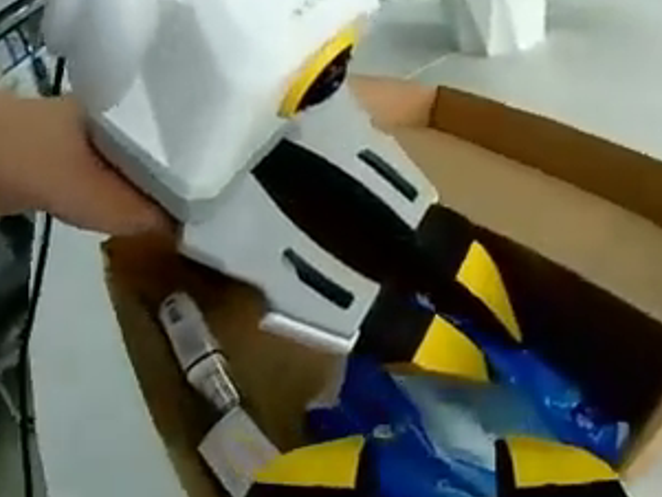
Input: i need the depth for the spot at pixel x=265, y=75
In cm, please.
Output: The camera is 8.9 cm from the spot at pixel x=265, y=75.
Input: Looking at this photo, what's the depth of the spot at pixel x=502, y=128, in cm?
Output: 33.6 cm from the camera.
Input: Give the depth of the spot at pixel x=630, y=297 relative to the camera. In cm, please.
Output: The camera is 13.8 cm from the spot at pixel x=630, y=297.
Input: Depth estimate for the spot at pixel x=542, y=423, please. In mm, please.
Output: About 153 mm from the camera.
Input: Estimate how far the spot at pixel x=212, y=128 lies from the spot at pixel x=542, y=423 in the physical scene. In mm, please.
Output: Roughly 150 mm.
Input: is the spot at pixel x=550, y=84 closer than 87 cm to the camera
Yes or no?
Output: yes
